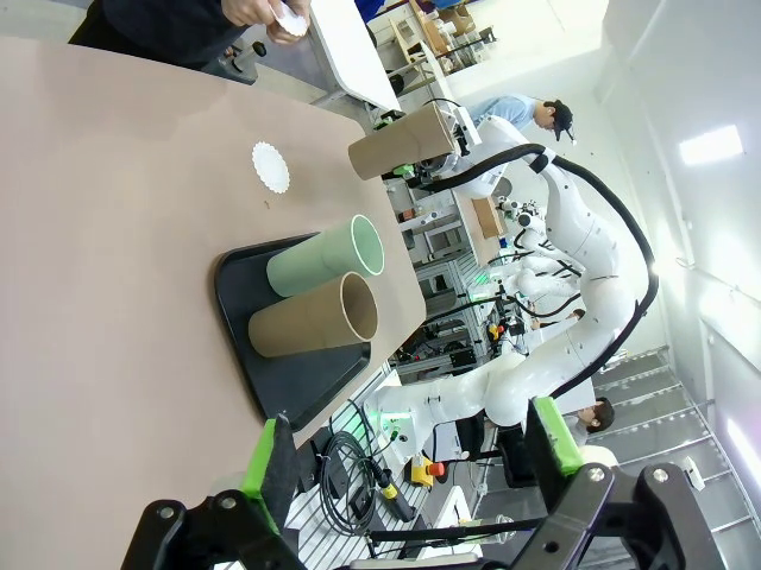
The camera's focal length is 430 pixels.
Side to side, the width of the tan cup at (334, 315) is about 0.071m.
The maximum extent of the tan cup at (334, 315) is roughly 0.172m.
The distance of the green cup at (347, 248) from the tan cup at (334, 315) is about 0.108m.
